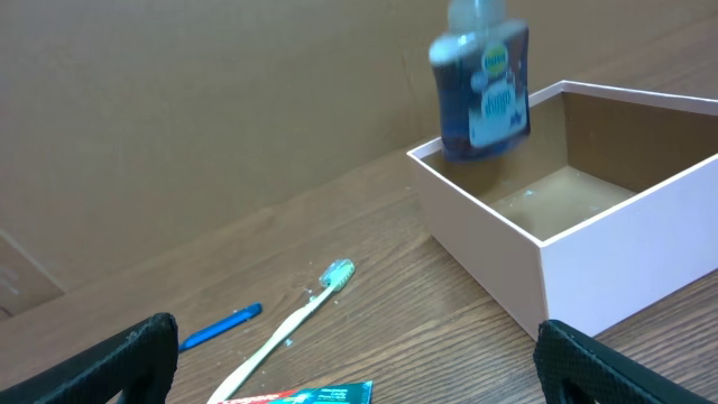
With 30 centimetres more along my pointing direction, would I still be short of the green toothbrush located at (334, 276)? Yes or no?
no
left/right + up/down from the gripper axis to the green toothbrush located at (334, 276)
Move the gripper 2.7 centimetres left and 16.6 centimetres down.
